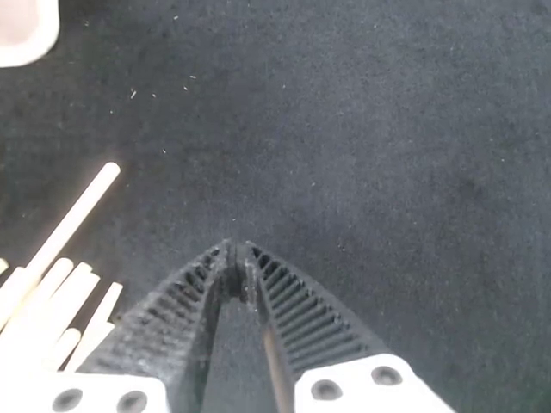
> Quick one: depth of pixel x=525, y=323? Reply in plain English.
Depth: 15 cm.
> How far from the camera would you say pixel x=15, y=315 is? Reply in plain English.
14 cm, roughly.
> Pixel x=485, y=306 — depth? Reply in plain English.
About 15 cm from the camera.
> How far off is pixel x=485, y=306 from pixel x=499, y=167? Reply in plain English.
Just about 6 cm.
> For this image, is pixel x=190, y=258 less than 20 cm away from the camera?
Yes.
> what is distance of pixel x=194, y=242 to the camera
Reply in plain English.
Around 15 cm.
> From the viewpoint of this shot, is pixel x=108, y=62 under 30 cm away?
Yes.
